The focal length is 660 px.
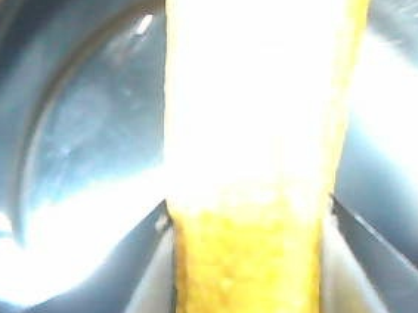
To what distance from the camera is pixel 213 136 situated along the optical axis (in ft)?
0.342

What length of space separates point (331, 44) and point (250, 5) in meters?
0.014

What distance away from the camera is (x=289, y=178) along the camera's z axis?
0.105m

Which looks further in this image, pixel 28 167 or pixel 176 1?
pixel 28 167

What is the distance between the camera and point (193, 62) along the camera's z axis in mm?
104

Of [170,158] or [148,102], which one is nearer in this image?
[170,158]

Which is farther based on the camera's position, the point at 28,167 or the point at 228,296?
the point at 28,167

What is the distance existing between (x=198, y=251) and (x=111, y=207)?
3.91 inches

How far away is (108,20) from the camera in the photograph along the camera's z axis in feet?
0.662

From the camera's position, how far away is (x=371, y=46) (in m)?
0.209

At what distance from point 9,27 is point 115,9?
0.102 ft

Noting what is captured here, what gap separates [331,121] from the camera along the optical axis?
106 mm

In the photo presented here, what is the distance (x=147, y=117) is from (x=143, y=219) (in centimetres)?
9.1

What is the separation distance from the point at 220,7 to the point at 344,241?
0.041 m

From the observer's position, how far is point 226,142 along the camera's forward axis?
104mm

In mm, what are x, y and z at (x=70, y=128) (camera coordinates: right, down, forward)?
(-42, -9, 204)

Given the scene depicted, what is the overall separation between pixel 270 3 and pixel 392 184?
124mm

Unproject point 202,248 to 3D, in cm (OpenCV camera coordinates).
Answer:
(-0.1, 1.5, 10.8)

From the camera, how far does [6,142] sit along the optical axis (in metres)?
0.201

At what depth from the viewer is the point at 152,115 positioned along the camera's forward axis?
20.3cm

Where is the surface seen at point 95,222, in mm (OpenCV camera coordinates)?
(-34, 19, 204)
